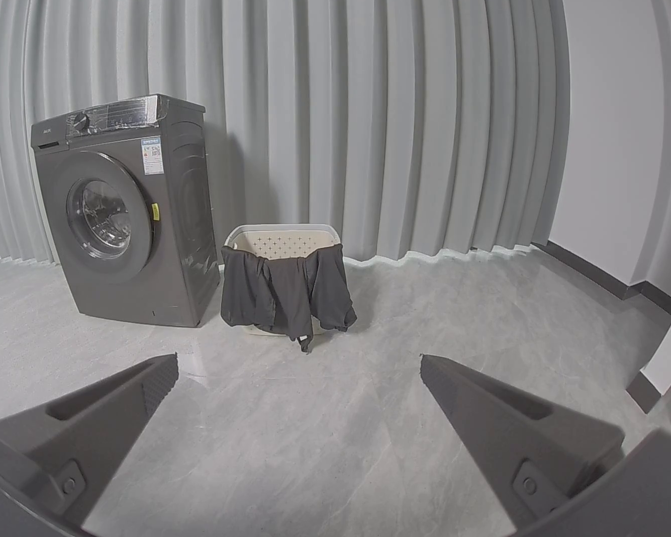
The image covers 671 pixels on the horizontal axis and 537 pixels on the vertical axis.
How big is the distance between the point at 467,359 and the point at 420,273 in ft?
2.088

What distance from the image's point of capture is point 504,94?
119.6 centimetres

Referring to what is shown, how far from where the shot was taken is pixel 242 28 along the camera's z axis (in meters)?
0.830

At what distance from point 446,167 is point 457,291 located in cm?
66.0

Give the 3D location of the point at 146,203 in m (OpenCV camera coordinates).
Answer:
(-0.590, -0.189, 0.671)

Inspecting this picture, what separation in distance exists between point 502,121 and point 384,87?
76.7 centimetres

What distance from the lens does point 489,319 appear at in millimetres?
1101

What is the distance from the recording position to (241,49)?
881 millimetres

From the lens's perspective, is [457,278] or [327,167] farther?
[457,278]

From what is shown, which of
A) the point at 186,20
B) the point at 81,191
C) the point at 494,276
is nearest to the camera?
the point at 81,191

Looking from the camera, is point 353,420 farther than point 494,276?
No

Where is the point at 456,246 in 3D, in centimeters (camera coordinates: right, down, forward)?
(77.3, -12.5, 161.8)

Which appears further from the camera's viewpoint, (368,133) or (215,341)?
(368,133)

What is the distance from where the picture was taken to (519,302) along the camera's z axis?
119.9 cm

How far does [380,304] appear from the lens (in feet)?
3.897

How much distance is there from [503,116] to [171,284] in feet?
6.203

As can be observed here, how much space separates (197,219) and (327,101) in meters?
0.810

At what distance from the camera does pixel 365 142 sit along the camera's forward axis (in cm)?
121.2

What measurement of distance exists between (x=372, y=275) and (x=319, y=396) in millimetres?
790

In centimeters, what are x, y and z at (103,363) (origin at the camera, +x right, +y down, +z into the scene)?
(-79.9, 37.7, 69.8)

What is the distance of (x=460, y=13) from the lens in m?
0.968

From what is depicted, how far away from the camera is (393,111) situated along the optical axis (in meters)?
1.194

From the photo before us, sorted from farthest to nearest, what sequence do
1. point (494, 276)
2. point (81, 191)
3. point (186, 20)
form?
point (494, 276), point (186, 20), point (81, 191)
